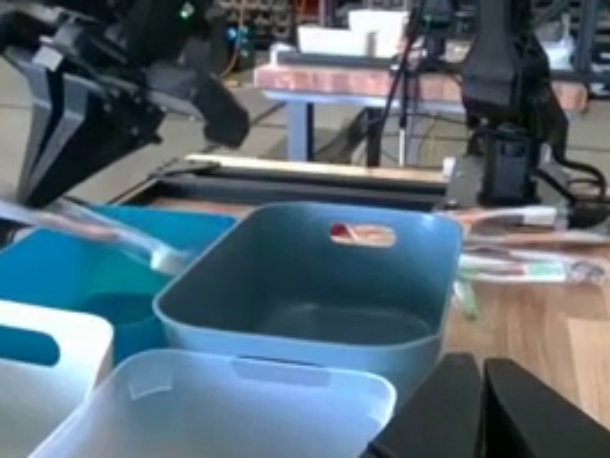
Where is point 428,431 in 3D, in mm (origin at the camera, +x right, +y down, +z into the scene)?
(13, 21, 77)

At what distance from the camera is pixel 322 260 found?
61.8cm

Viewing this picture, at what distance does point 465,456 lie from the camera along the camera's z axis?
72 mm

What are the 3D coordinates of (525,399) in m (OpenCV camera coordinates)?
(0.026, 0.020, 0.086)

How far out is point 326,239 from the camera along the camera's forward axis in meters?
0.613

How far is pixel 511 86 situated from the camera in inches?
27.02

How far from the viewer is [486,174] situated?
2.493 ft

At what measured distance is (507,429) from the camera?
3.21 inches

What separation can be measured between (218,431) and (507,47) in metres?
0.446

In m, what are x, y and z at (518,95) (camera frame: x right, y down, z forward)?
(0.202, -0.125, 0.691)

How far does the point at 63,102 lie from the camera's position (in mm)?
440

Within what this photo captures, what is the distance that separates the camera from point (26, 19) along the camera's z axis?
1.439 ft

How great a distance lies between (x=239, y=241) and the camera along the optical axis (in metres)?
0.554

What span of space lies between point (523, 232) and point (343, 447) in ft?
1.428
